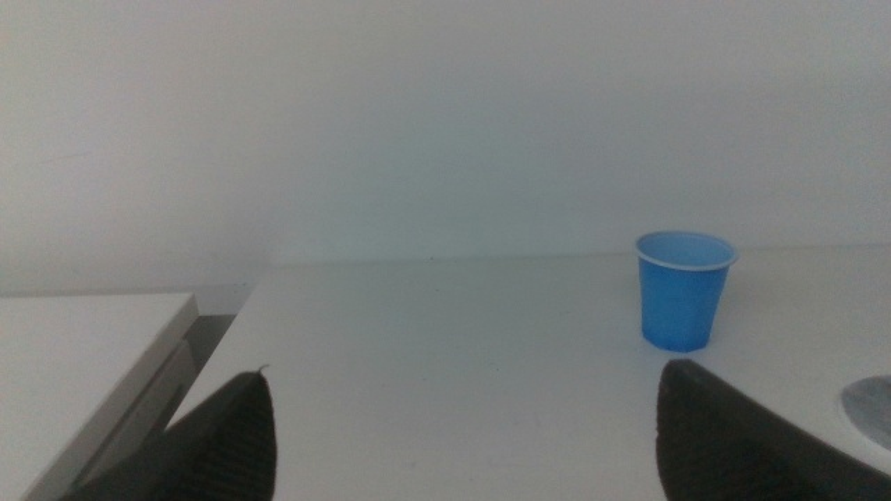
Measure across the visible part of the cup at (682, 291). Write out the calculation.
Real span ~ 5.6 cm
Endpoints: (641, 291), (721, 291)
Apparent span = 721 - 641 = 80 px
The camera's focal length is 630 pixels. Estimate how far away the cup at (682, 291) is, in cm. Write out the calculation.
Depth = focal length * real span / apparent span = 630 * 5.6 / 80 = 44.1 cm
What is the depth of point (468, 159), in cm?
61.0
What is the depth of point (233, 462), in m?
0.098
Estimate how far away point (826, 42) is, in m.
0.561
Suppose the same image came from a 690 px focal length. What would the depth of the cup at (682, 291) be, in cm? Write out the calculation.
Depth = focal length * real span / apparent span = 690 * 5.6 / 80 = 48.3 cm
